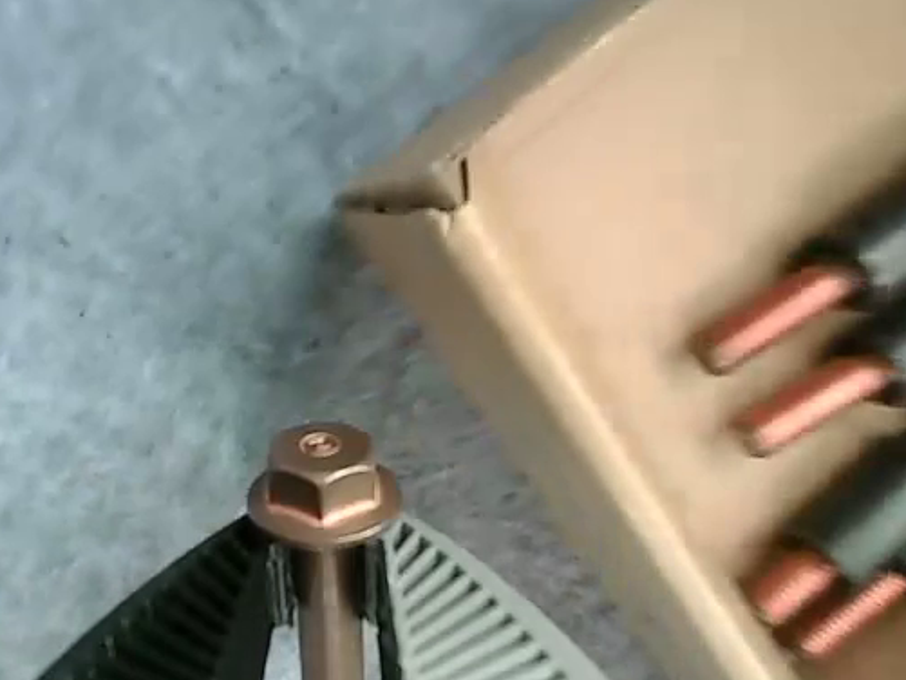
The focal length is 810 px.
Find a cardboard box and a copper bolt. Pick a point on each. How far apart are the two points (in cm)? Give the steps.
Cardboard box: at (633, 178), depth ~ 15.2 cm
Copper bolt: at (814, 290), depth ~ 15.4 cm
Gap across the image ~ 4.0 cm
Depth gap = 15.4 - 15.2 = 0.2 cm
Straight-line distance = sqrt(gap across the image**2 + depth gap**2) = sqrt(4.0**2 + 0.2**2) = 4.0 cm
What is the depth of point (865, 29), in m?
0.15
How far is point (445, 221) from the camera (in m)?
0.10
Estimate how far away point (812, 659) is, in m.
0.18
